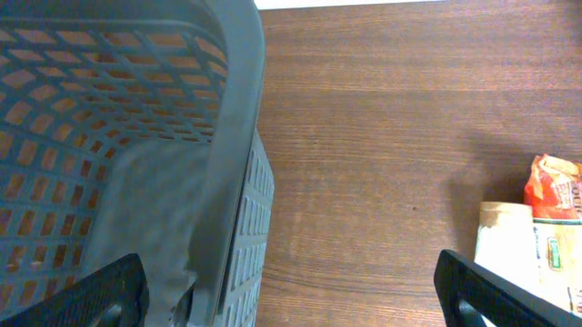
Guess how far the table at (382, 136) is from the lens. Answer in centimetres. A rough figure will do. -> about 40 cm
Find the distance between the spot at pixel (546, 44) and the camera. Answer in centimetres. A rough figure will do. -> about 40 cm
Out of the packet at (555, 185) and the spot at pixel (191, 13), which one is the farther away? -> the packet at (555, 185)
Please report the distance between the lens and the tube at (505, 245). Answer in centimetres. A rough figure will do. -> about 32 cm
What is the distance between the table at (382, 136) and the packet at (555, 185), measured point to point? Answer in centimetres. A rough figure will do. -> about 19 cm
Depth estimate for the spot at pixel (427, 291), please. Answer in centimetres. A rough figure will do. -> about 35 cm
Using depth, how far is the tube at (505, 245) from the spot at pixel (188, 124)? Answer in centimetres. A rough figure will do. -> about 38 cm
Is it the spot at pixel (188, 124) or the spot at pixel (180, 22) that's closer to the camera? -> the spot at pixel (180, 22)
